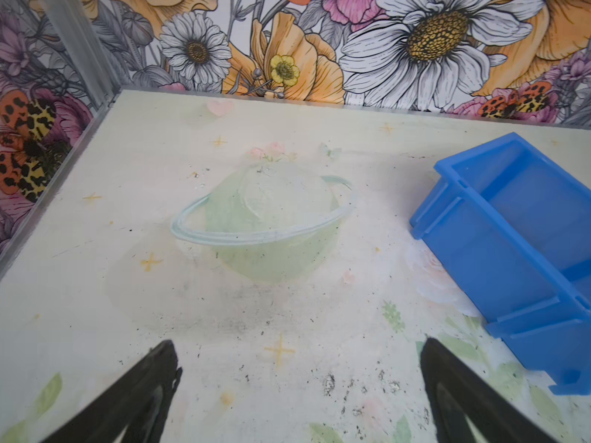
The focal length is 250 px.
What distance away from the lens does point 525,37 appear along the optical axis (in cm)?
44.3

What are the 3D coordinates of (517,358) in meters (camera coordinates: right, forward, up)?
(0.255, 0.285, -0.147)

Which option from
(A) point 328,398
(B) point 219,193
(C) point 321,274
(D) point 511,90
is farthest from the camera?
(D) point 511,90

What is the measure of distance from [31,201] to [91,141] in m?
0.12

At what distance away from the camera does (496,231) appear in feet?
0.81

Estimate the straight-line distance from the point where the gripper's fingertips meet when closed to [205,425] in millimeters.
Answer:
205

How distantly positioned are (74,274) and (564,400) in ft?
1.84

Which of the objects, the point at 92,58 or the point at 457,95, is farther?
the point at 457,95

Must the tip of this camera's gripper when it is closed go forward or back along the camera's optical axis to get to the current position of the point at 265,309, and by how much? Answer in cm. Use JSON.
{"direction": "forward", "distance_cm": 19.6}

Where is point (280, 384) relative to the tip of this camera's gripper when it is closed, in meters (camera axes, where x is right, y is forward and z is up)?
(-0.016, 0.160, -0.105)

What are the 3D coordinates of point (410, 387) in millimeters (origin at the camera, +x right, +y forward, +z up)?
(121, 263, -162)

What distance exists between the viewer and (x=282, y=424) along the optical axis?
0.785 feet

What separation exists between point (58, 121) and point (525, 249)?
2.176 feet

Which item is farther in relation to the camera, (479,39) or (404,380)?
(479,39)

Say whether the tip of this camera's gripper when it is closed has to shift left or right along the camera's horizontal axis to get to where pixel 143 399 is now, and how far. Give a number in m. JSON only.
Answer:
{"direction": "left", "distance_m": 0.046}

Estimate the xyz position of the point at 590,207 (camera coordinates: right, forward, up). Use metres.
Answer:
(0.342, 0.280, 0.015)

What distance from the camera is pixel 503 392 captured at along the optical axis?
0.27m

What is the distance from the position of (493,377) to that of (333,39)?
1.730 ft

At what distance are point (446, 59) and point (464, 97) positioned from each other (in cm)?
10.9

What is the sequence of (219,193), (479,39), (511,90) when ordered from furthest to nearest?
1. (511,90)
2. (479,39)
3. (219,193)

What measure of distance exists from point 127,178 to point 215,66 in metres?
0.27

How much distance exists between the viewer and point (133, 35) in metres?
0.45

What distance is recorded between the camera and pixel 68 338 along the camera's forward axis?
0.26 meters

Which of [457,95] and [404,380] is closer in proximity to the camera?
[404,380]

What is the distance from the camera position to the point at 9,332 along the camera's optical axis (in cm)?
25.9

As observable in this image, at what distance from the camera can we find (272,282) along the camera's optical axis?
309 millimetres

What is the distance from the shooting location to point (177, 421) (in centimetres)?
23.5
